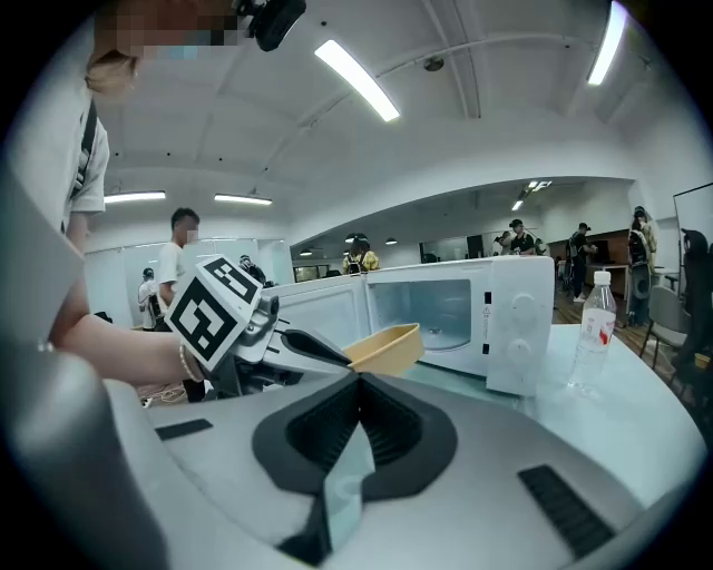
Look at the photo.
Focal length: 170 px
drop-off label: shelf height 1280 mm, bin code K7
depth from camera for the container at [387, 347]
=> about 0.2 m
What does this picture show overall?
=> A wide-angle view from a gripper in a busy indoor room, with a white appliance standing open on a table, a yellow container in front of it, a plastic bottle to the side and several people around.
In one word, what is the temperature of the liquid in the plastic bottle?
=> Unknown
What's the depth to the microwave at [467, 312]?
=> about 0.5 m
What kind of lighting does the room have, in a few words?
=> Bright white ceiling lights
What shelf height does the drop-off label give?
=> 1280 mm
